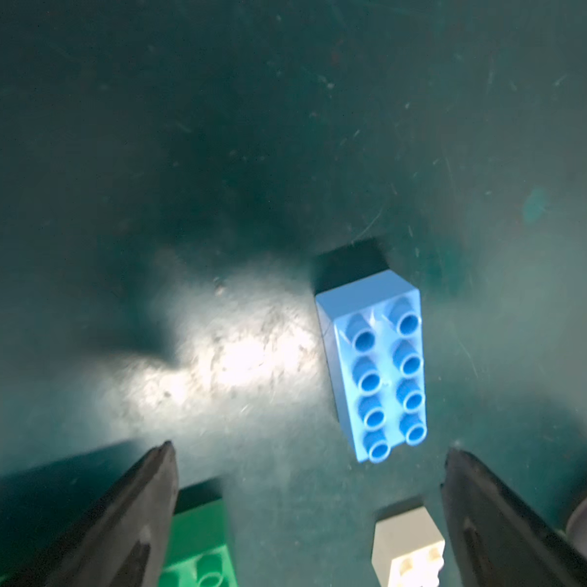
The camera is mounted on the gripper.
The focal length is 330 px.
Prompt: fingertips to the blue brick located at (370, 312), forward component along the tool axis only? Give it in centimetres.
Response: 2.9

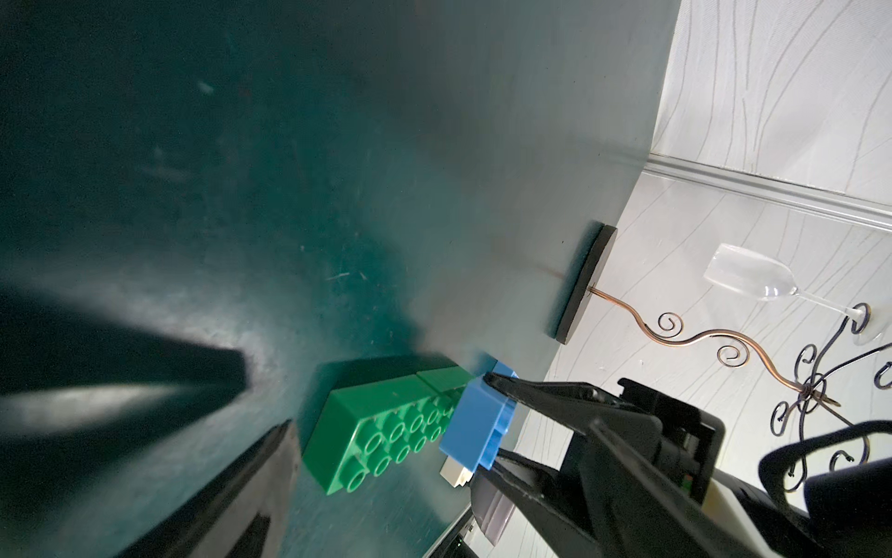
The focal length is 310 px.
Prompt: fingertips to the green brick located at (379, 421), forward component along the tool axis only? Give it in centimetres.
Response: 2.8

